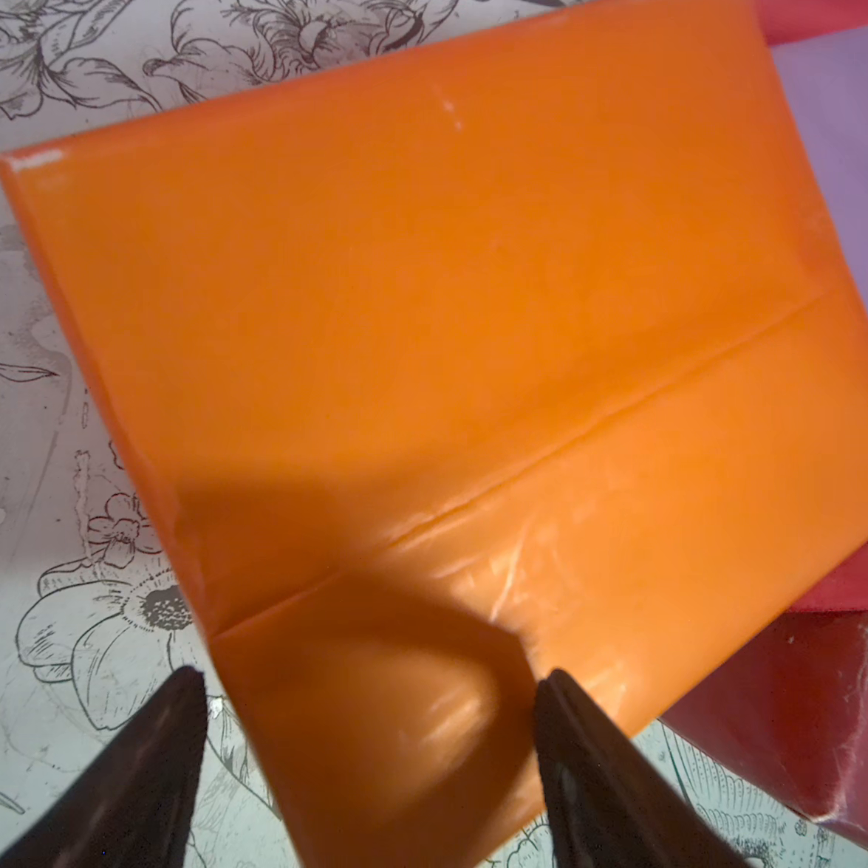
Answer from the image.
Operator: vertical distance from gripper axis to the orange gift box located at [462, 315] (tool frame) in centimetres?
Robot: up 6.1
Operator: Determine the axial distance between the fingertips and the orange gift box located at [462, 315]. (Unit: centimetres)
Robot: 3.0
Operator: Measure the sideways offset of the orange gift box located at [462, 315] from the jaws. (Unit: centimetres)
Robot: right 1.7
